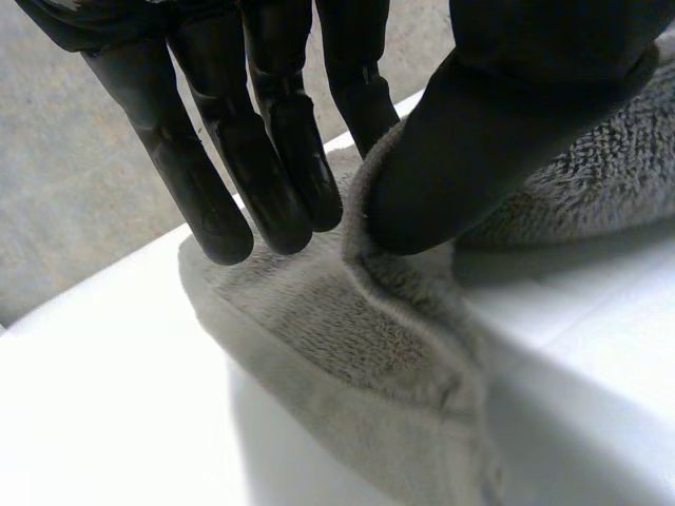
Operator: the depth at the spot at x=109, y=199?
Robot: around 55.7cm
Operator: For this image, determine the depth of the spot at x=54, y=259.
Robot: around 55.6cm
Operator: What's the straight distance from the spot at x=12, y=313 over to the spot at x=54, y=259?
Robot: around 9.4cm
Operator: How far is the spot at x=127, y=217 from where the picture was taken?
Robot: around 57.0cm
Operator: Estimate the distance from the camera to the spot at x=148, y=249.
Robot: around 55.8cm
